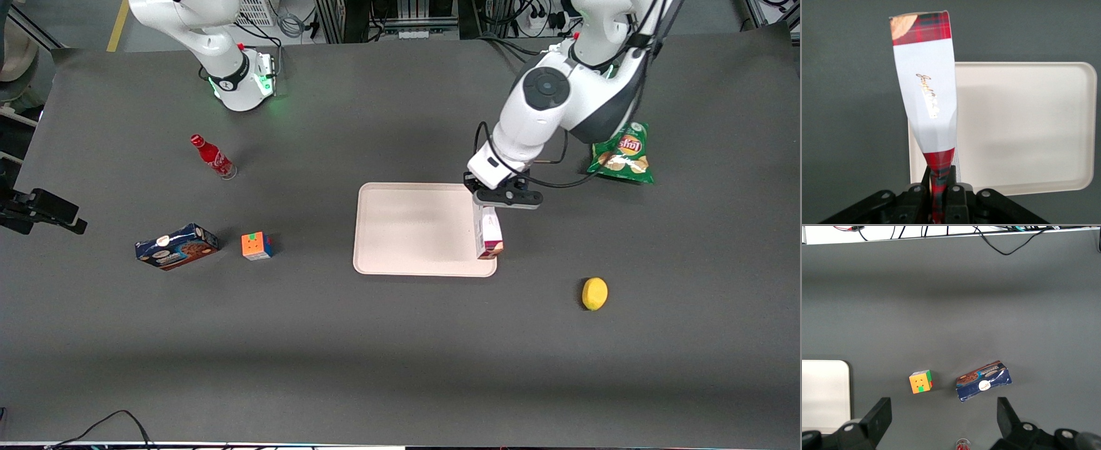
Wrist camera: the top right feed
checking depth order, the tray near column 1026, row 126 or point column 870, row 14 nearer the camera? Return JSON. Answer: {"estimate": "point column 870, row 14"}
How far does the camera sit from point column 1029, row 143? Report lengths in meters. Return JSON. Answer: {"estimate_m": 0.394}
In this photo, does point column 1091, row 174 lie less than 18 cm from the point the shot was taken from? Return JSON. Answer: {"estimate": false}
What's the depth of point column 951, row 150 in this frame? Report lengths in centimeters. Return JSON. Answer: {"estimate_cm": 12.4}
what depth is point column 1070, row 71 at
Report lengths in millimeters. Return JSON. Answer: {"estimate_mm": 390}
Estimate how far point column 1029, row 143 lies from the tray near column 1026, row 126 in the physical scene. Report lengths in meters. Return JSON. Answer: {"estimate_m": 0.038}
